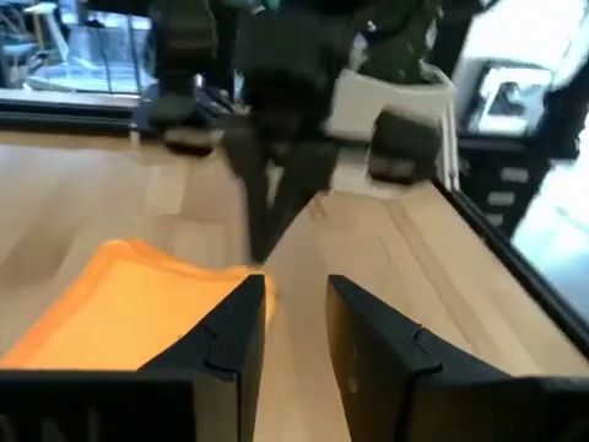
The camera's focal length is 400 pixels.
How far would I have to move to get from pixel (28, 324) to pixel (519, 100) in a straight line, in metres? 3.449 metres
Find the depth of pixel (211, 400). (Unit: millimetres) 36 millimetres
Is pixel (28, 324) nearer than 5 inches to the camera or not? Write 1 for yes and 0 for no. 0
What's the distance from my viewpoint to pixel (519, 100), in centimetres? 303.6 centimetres
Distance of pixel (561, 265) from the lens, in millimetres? 1838 millimetres
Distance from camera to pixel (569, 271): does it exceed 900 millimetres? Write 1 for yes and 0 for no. 1
